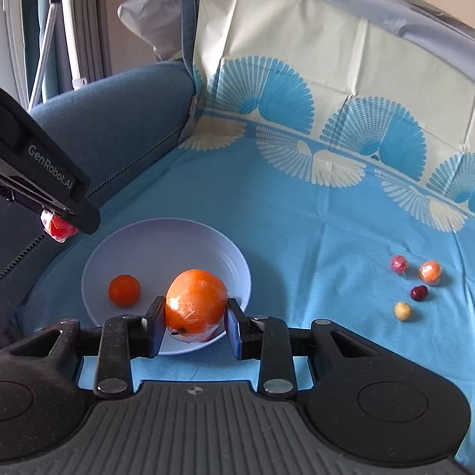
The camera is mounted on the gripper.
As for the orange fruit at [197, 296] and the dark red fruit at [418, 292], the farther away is the dark red fruit.
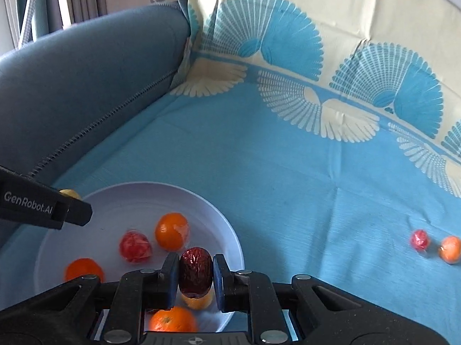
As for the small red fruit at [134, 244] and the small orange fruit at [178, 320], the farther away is the small red fruit.
